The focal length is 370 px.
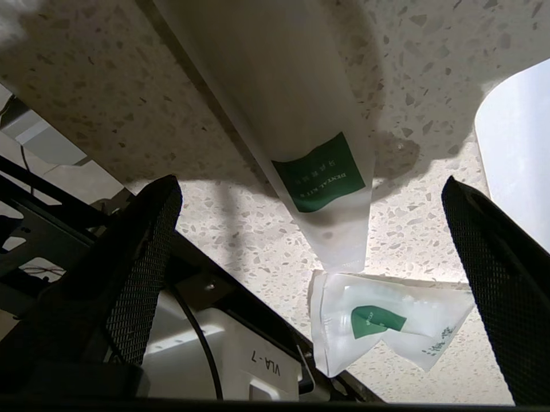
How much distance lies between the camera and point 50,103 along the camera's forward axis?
0.123 m

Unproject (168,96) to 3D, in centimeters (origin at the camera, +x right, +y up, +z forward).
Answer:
(-3.5, 3.6, 12.2)

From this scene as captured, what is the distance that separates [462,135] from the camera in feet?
0.442

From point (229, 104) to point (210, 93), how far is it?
10 mm

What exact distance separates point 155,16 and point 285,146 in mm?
53

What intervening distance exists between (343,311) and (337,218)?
7.4 cm

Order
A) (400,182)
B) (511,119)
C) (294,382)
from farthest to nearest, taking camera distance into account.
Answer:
(294,382)
(400,182)
(511,119)

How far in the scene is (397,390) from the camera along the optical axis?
332 millimetres

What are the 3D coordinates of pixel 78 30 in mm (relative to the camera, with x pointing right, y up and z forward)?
(-56, 50, 107)

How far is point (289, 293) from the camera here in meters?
0.210

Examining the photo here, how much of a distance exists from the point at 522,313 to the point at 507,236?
2.0cm

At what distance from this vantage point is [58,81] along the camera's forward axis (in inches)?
4.65

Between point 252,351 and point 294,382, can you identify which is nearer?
point 252,351

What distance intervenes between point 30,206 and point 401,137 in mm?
250

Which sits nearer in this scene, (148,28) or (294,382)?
(148,28)

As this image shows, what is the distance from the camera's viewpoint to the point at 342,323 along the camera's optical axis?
20.6 cm

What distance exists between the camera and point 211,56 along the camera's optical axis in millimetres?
104

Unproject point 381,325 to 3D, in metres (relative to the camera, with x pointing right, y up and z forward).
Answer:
(0.059, -0.067, 0.206)

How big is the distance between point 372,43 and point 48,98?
4.08 inches

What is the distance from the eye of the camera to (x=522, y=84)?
0.396ft

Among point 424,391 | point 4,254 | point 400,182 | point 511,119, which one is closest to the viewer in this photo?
point 511,119

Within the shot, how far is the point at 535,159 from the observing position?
14.4 centimetres
